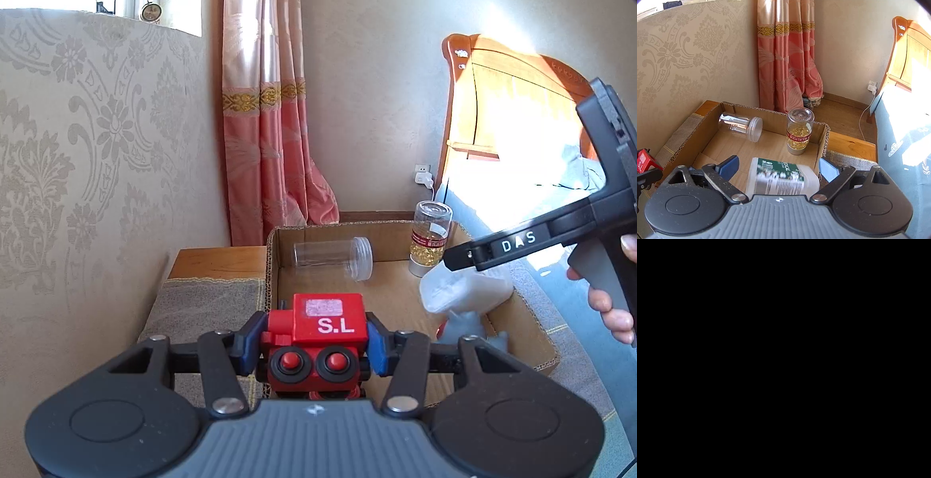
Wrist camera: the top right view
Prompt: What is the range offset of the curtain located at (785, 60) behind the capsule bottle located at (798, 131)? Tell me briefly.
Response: The curtain located at (785, 60) is farther by 463 mm.

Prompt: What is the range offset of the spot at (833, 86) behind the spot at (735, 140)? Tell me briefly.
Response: The spot at (833, 86) is farther by 912 mm.

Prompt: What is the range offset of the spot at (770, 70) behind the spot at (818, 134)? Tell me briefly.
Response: The spot at (770, 70) is farther by 448 mm.

